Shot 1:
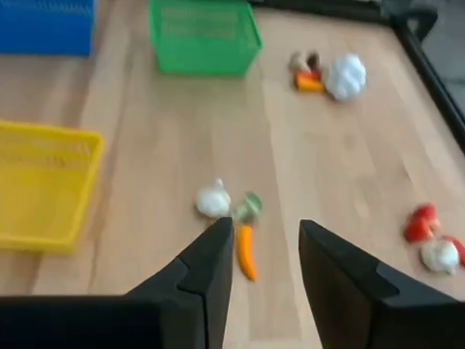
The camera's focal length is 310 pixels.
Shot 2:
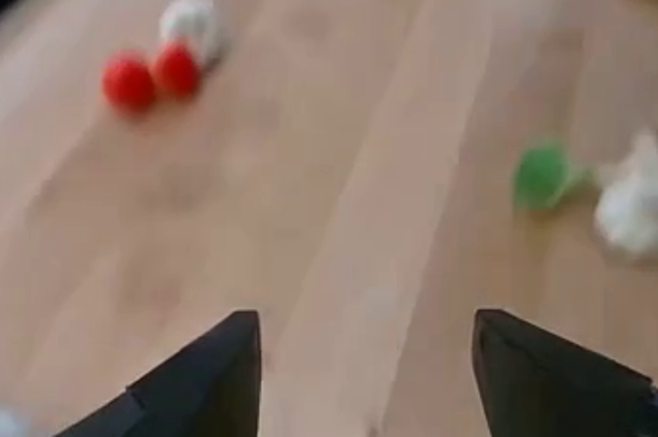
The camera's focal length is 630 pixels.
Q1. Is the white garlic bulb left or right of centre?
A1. left

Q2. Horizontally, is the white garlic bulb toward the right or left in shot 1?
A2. right

